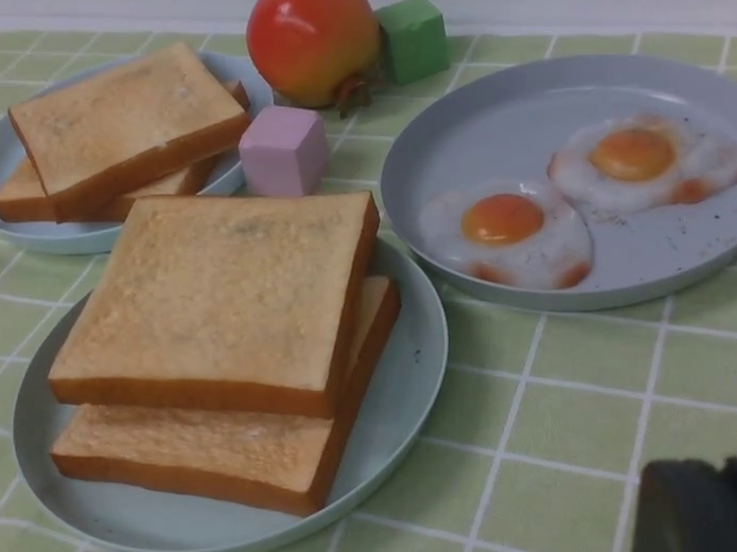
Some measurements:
> The spot at pixel (x=508, y=492) — depth?
a: 7.7 cm
b: 35.1 cm
c: 12.8 cm
d: 21.2 cm
b
> I'm trying to figure out if the spot at pixel (x=232, y=93) or the spot at pixel (x=119, y=476) is closer to the camera. Which?
a: the spot at pixel (x=232, y=93)
b: the spot at pixel (x=119, y=476)
b
> Which sits further from the lens, the spot at pixel (x=63, y=517) or the spot at pixel (x=418, y=343)?
a: the spot at pixel (x=418, y=343)
b: the spot at pixel (x=63, y=517)
a
> How far away from the viewer does the spot at pixel (x=205, y=305) sit?
a: 19.1 cm
b: 39.0 cm
c: 9.3 cm
b
> Is the gap between the camera and the spot at pixel (x=15, y=408) smaller than 24 cm?
a: No
b: Yes
a
> Distance, the spot at pixel (x=63, y=517) to the spot at pixel (x=15, y=408)?
a: 14.1 cm
b: 6.6 cm
b
